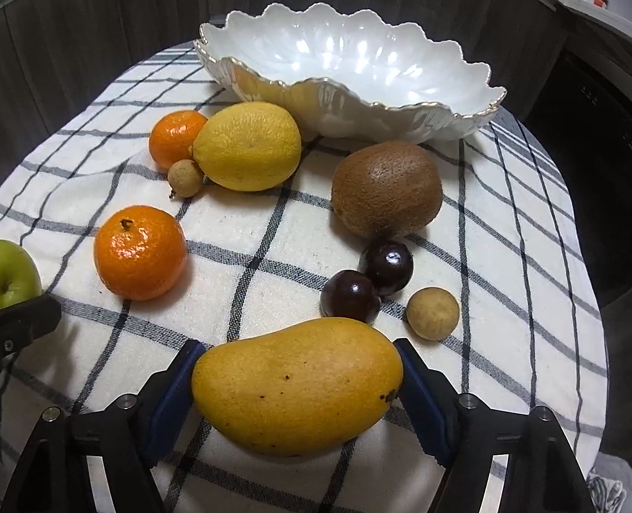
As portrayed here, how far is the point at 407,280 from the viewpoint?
0.14 metres

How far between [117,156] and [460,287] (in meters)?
0.26

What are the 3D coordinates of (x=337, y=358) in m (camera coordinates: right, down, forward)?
(0.007, 0.032, 0.087)

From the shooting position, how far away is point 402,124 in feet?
0.51

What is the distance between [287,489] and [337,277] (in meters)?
0.10

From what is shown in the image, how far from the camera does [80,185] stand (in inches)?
6.15

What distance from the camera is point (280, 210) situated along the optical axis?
17.0 centimetres

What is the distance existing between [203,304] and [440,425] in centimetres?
11.4

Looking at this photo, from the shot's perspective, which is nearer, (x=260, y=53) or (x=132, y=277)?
(x=132, y=277)

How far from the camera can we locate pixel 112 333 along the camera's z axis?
11.5 cm

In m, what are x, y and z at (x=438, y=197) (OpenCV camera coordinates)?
(0.067, -0.032, 0.145)

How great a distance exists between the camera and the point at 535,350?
0.459 feet

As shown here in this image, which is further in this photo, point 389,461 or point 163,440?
point 389,461

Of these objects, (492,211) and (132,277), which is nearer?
(132,277)

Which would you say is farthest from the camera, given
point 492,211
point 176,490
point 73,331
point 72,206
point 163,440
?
point 492,211

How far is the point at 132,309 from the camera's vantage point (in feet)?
0.41

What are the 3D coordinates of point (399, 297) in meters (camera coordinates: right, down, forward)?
(0.045, 0.022, 0.149)

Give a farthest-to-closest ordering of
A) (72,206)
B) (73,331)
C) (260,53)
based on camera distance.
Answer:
(260,53) > (72,206) > (73,331)

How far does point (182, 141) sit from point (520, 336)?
244 mm

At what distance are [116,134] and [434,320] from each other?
0.28 metres

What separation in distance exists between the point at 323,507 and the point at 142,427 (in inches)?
3.38

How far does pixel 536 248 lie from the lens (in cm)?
18.6

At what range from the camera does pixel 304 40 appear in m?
0.28
